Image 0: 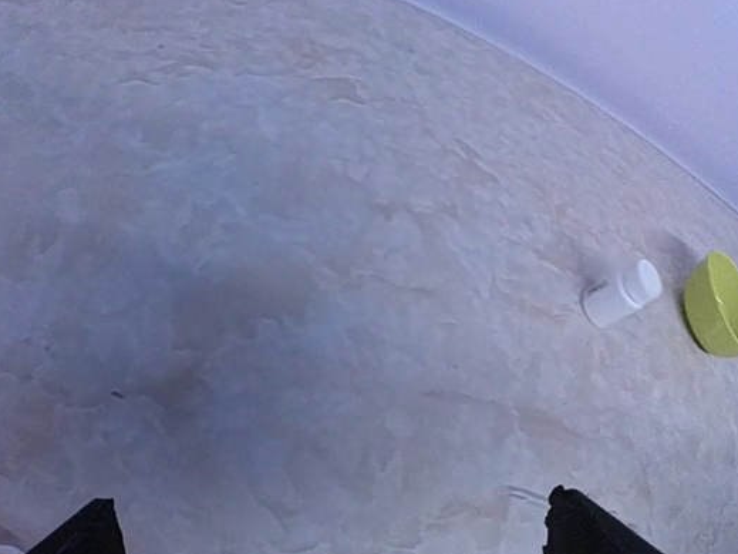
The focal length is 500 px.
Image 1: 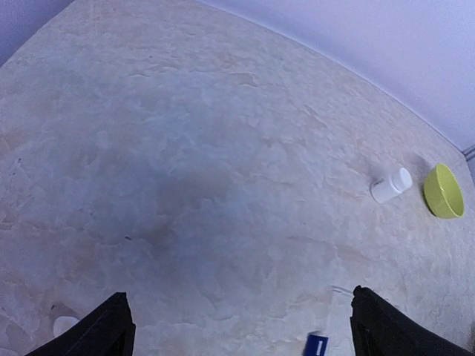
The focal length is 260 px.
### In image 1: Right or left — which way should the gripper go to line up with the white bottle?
right

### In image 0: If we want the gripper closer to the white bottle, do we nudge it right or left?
right

